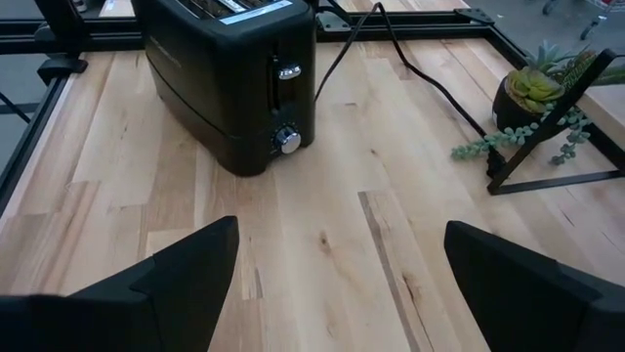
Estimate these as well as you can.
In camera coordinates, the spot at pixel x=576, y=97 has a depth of 26.0 centimeters.
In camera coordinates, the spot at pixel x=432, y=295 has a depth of 29.1 centimeters.
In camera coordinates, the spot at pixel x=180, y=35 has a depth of 28.2 centimeters.
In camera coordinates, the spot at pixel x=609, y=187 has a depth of 39.1 centimeters.
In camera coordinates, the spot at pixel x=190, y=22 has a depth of 26.4 centimeters.
